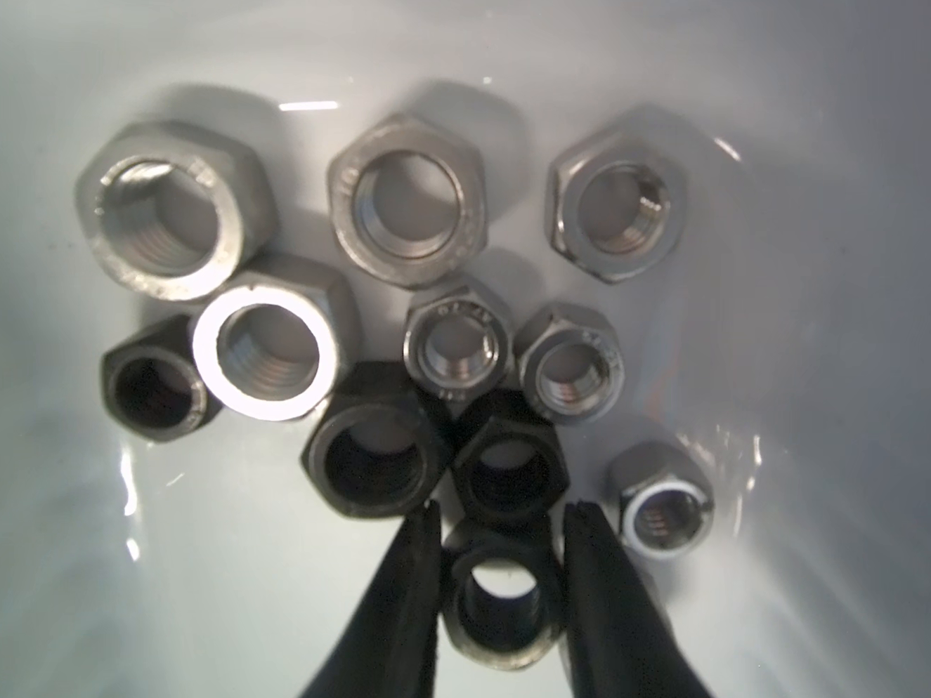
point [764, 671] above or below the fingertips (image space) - below
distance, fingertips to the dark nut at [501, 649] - 0.7 inches
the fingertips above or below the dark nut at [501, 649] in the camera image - above
